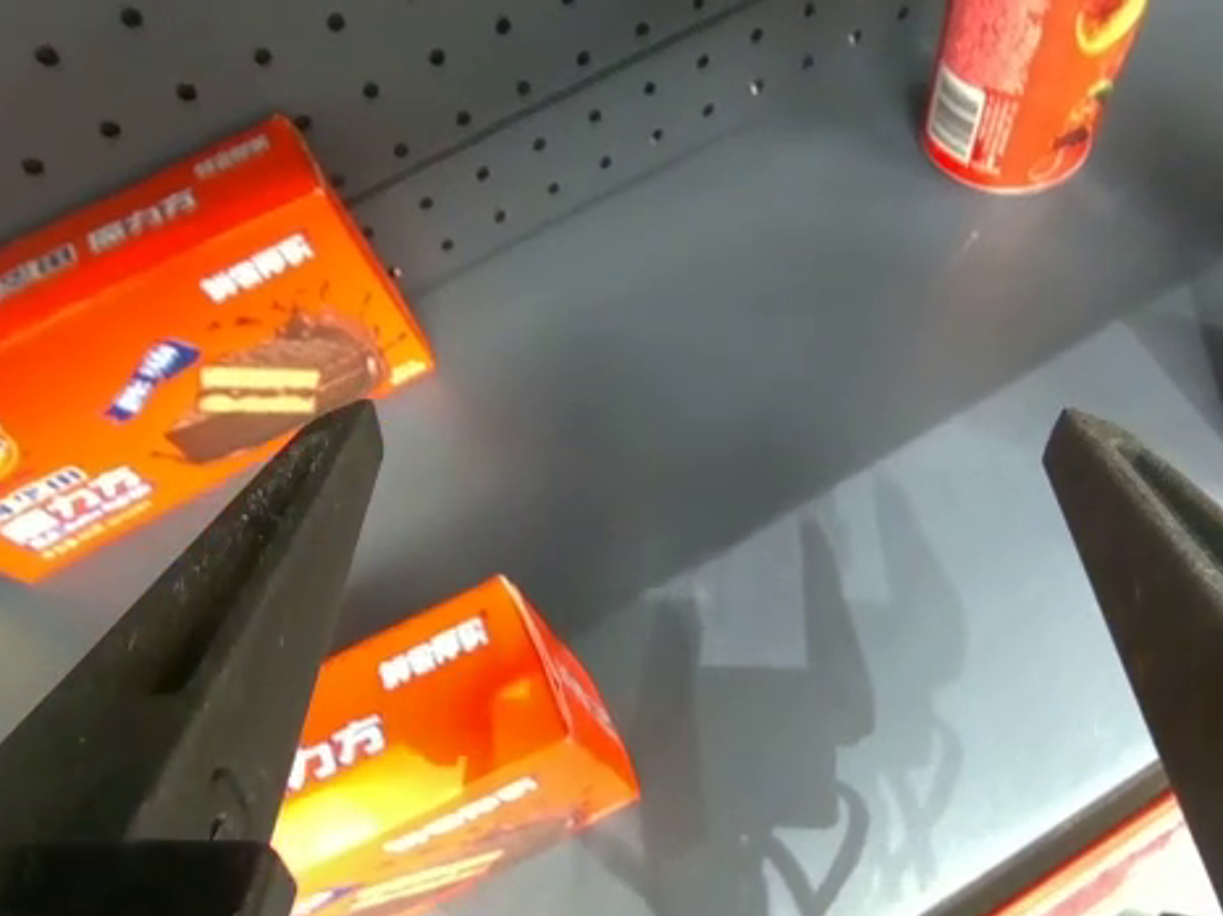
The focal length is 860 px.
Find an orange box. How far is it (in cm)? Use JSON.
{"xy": [101, 368], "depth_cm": 27.3}
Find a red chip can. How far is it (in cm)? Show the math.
Position in the image: (1032, 53)
Opposite edges: (938, 68), (1102, 103)
Apparent size = sqrt((1102 - 938)^2 + (103 - 68)^2) = 168 px
Physical size: about 6.1 cm
Distance from the camera = focal length * physical size / apparent size = 860 * 6.1 / 168 = 31.2 cm
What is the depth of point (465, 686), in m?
0.185
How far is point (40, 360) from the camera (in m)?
0.260
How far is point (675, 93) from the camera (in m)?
0.356
